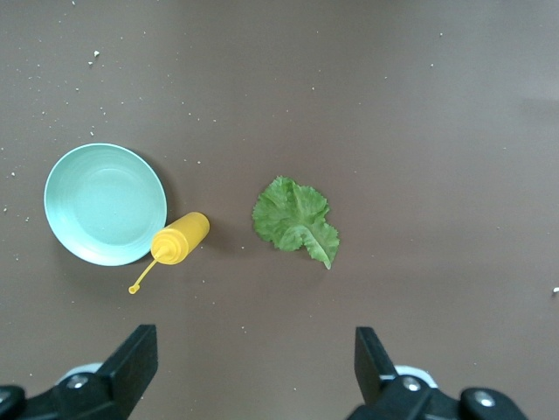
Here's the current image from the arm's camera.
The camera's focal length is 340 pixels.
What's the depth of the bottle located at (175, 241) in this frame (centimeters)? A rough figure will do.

Approximately 42 centimeters.

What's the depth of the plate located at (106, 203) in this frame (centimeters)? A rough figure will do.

Approximately 56 centimeters.

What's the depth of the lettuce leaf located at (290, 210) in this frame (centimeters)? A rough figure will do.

Approximately 55 centimeters.

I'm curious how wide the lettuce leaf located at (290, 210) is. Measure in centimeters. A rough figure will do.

About 14 centimeters.

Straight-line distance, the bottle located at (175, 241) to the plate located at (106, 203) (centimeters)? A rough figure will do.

It comes to 22 centimeters.

